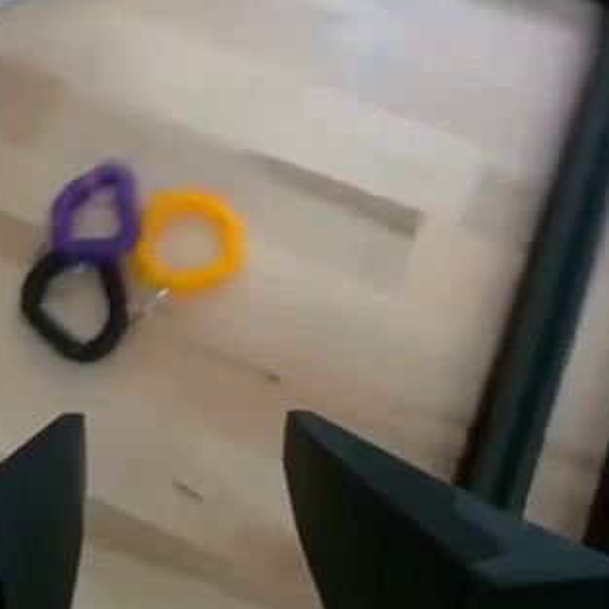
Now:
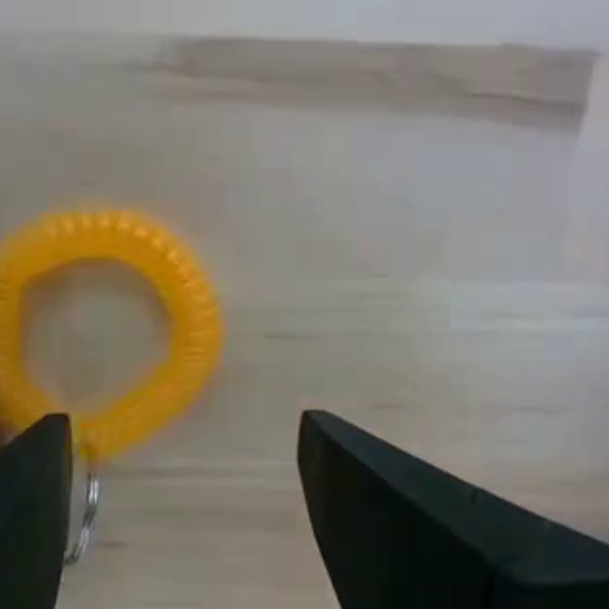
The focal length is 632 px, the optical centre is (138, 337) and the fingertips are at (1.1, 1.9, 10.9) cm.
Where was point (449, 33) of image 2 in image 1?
[363, 187]
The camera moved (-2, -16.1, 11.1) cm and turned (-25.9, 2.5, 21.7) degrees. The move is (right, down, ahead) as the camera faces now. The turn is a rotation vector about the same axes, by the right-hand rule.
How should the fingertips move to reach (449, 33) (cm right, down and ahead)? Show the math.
Same point in image 1: (363, 187)
Lens distortion: small
Without the rotation = (363, 187) rotated by (25.9, -2.5, -21.7) degrees = (238, -266)
Parallax in y = -266 - 33 = -299 px
Pixels from centre = -266 - 337 = -603 px
Depth = (focal length · move down - pixels from centre · move ahead) / parallax = (632 · (-16.1) - (-603) · 11.1) / (-299) = (-10175.2 - (-6693.3)) / (-299) = -3481.9 / (-299) = 11.6 cm
Right of the camera ≈ 5.8 cm
Down from the camera ≈ -5.7 cm
From the fingertips = (right, down, depth) - fingertips = (5.8, -5.7, 11.6) - (1.1, 1.9, 10.9) = (4.7, -7.6, 0.7) cm
Between the fingers? no
